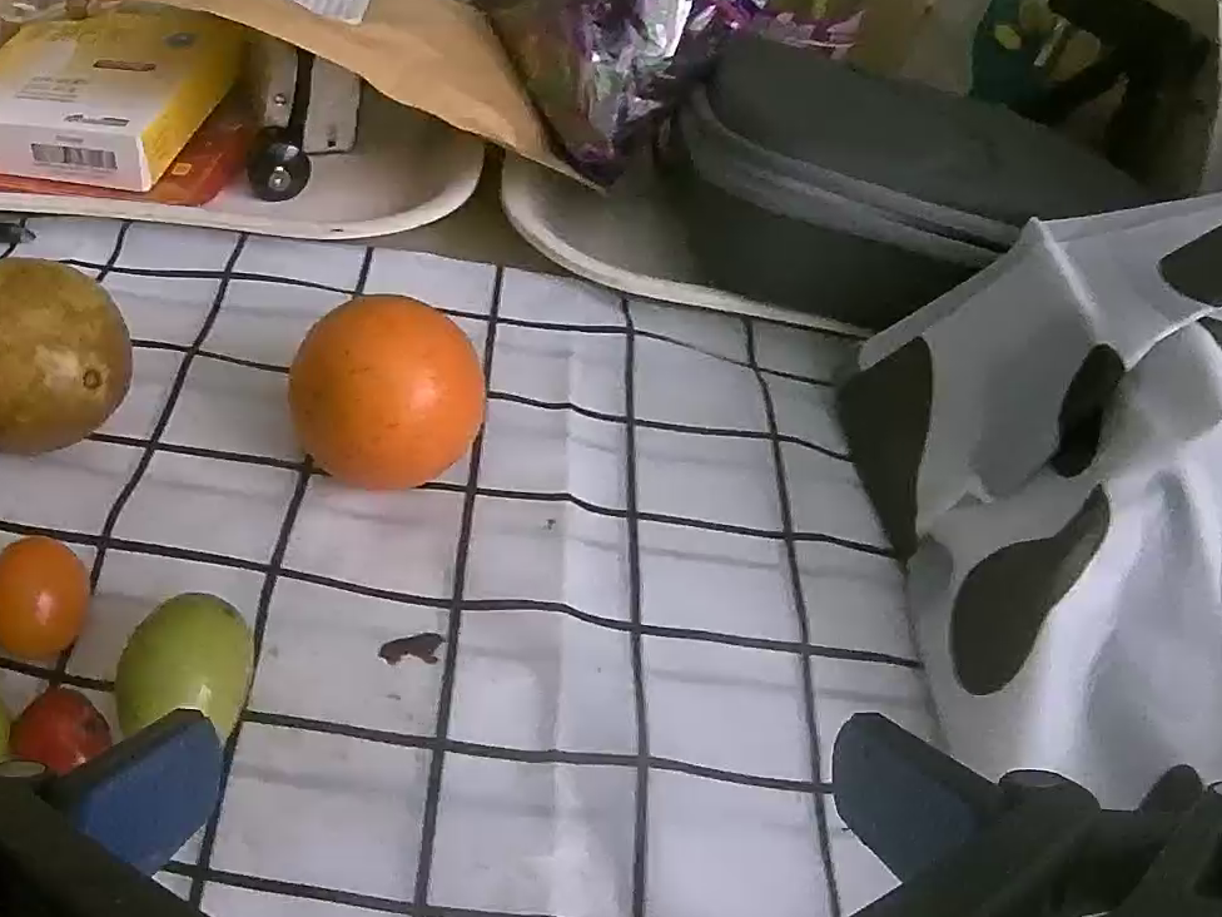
> Is the orange at pixel 385,381 thinner than 2 centimeters across? Write 1 for yes and 0 for no.
0
> With the orange at pixel 385,381 as the reference, is the white plate at pixel 412,172 down or up on screen?
up
> hey, quick one: which side does the white plate at pixel 412,172 need to scoot toward to be centred horizontally in the picture?
right
> What depth direction, closer to the camera or farther from it, takes the white plate at pixel 412,172 to the tan oval fruit at pixel 23,341?
closer
> To get to the white plate at pixel 412,172, what vertical direction in the photo does the tan oval fruit at pixel 23,341 need to move in?
up
> Tell me whether the tan oval fruit at pixel 23,341 is left or right of the orange at pixel 385,381 in the image.
left
> i need to know: does the white plate at pixel 412,172 go farther from the camera or closer to the camera when it's moved to the orange at pixel 385,381?
closer
